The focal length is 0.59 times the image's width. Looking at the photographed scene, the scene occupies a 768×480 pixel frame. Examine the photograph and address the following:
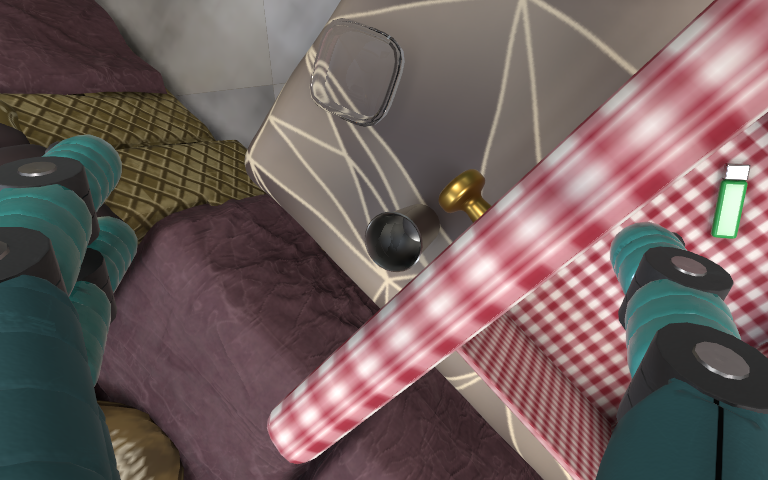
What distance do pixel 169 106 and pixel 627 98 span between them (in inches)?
48.23

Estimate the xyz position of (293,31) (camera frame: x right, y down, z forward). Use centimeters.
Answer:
(-21.5, -49.4, 109.8)

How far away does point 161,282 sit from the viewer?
0.819 meters

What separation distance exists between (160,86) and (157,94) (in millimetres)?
22

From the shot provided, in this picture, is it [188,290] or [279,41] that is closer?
[188,290]

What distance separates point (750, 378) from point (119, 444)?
3.437 ft

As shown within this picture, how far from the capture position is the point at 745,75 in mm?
139

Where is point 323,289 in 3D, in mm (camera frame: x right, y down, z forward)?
(-121, 99, 928)

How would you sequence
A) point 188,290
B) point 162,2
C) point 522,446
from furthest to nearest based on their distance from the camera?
1. point 162,2
2. point 188,290
3. point 522,446

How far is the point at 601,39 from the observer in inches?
19.39

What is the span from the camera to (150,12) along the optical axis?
1.251 metres

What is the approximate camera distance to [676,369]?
75 mm

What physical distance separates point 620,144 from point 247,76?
3.847 feet

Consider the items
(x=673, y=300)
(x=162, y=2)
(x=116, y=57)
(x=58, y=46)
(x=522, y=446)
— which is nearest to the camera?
(x=673, y=300)

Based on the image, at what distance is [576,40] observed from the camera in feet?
1.646

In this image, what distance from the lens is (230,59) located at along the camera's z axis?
46.73 inches

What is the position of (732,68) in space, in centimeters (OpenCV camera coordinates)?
(10.5, -5.2, 14.0)

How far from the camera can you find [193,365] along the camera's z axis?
32.71 inches

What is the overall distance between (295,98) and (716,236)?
53.5 cm

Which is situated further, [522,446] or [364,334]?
[522,446]

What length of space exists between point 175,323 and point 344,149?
0.454 meters

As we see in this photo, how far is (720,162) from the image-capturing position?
0.468m
